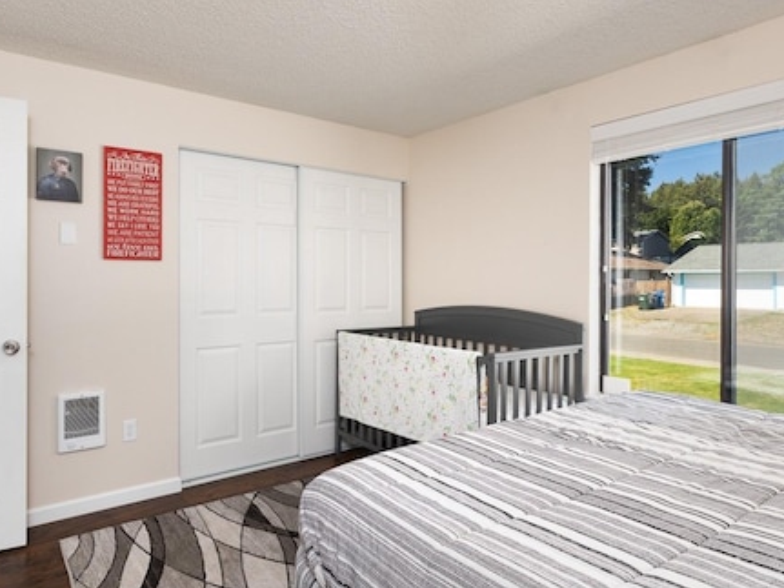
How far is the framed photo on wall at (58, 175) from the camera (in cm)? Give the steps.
Opposite edges: (58, 150), (58, 202)
Physical size ≈ 26.2 cm
Size in the image = 202 - 150 = 52 px
Focal length ≈ 530 px
Distance from the camera = focal length × physical size / size in the image = 530 × 26.2 / 52 = 267.0 cm
